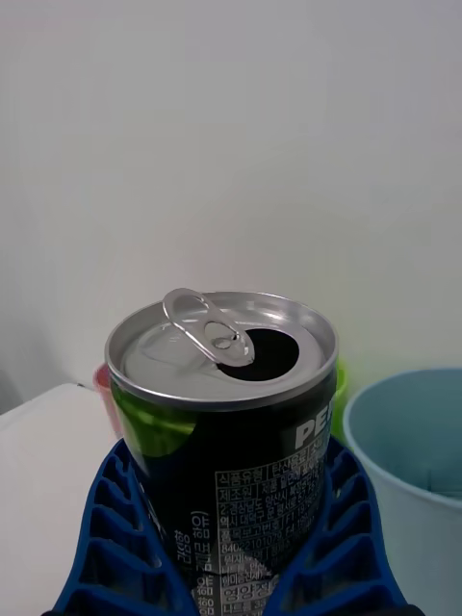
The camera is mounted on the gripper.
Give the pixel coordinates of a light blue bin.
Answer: 408,461
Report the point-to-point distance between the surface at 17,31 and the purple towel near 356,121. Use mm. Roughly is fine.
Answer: no purple towel in this image
